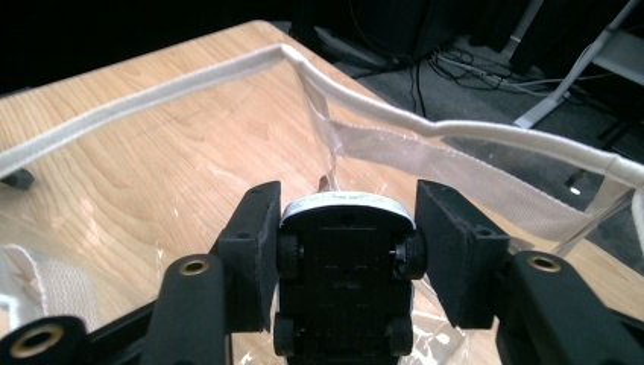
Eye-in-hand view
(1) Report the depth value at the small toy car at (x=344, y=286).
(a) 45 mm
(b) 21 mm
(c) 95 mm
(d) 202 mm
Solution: c
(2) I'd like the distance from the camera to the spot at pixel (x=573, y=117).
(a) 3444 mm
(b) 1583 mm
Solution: b
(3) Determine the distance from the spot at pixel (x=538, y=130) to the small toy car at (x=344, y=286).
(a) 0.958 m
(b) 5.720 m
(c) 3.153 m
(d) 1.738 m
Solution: d
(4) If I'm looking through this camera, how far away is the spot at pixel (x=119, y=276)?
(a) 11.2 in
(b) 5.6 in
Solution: a
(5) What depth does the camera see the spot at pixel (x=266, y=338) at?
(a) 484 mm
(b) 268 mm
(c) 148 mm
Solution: b
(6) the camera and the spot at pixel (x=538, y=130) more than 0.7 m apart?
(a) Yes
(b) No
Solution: a
